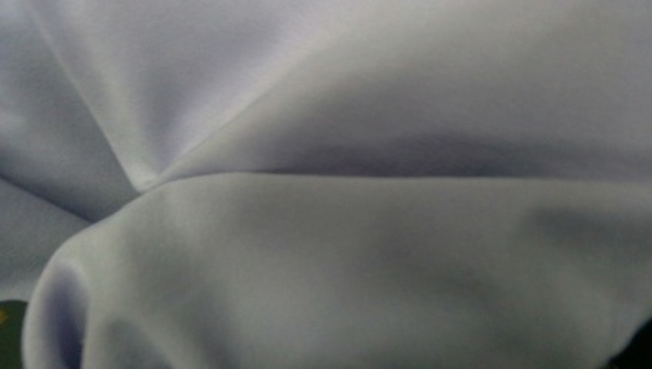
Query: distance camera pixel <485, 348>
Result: 60 mm
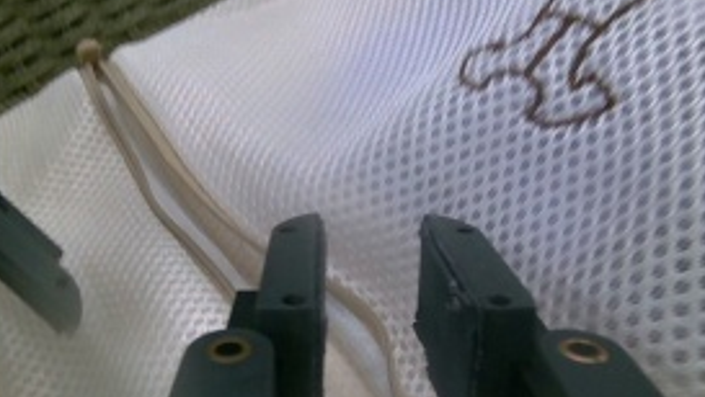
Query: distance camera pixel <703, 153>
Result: 126 mm
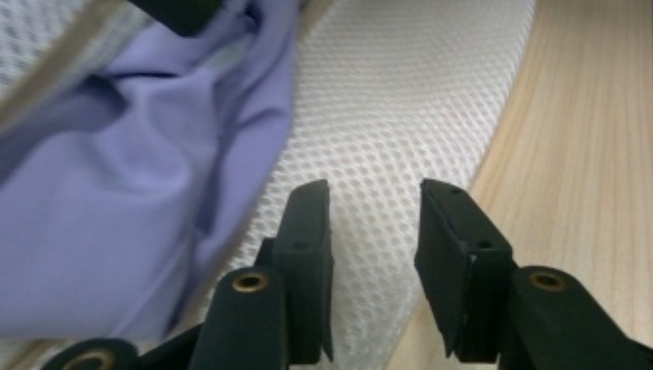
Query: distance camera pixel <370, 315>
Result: 117 mm
